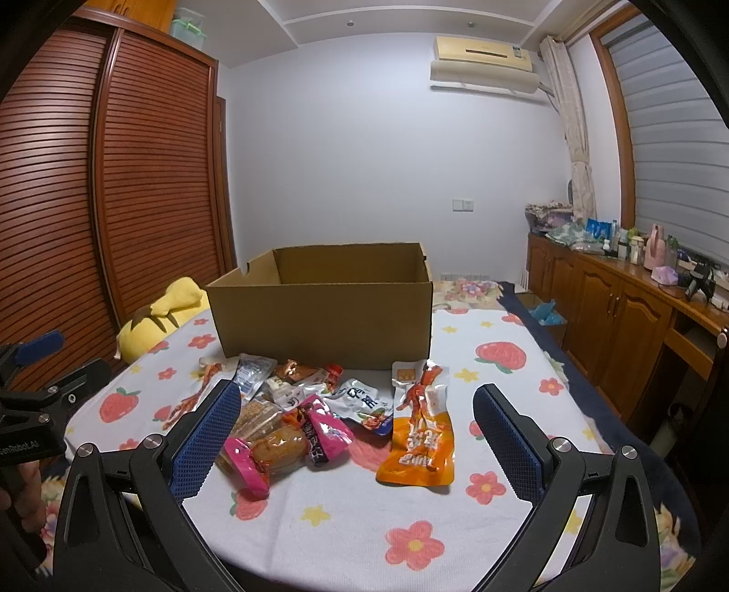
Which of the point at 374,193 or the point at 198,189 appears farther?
the point at 374,193

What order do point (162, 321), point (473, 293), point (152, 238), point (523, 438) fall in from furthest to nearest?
point (473, 293)
point (152, 238)
point (162, 321)
point (523, 438)

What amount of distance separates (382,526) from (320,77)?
256.0 centimetres

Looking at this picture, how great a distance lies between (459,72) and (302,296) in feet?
7.156

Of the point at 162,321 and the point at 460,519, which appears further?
the point at 162,321

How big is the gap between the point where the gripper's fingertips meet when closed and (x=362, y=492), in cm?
14.3

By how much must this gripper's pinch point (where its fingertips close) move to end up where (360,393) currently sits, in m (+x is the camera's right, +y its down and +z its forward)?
(0.003, 0.063, 0.165)

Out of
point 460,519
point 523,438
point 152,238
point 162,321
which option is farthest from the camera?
point 152,238

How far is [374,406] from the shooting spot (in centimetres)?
27.9

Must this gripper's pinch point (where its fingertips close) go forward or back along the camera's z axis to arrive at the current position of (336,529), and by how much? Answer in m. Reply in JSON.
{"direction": "forward", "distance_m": 0.035}

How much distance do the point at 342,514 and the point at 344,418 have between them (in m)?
0.107

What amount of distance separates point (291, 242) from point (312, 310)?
2086 millimetres

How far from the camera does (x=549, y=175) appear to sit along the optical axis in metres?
1.748

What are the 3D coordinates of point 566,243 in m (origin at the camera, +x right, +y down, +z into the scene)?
(1.314, -0.366, 1.368)

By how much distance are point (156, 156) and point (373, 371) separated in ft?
3.790

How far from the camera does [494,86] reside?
5.015 feet

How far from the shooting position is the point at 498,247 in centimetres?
206.9

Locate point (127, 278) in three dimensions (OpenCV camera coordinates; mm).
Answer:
(-811, -84, 745)

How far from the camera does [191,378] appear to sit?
358 mm

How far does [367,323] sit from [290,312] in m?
0.096

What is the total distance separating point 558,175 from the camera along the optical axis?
5.667ft

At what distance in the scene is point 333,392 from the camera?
1.013 feet

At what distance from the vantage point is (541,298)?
5.992 ft

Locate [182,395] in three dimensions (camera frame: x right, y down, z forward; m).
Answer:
(-0.241, 0.129, 0.317)

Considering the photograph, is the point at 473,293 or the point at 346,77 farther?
the point at 346,77

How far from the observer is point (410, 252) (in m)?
0.522

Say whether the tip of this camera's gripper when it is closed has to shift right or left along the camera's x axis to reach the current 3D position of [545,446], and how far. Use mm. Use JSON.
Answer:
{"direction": "right", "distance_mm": 53}
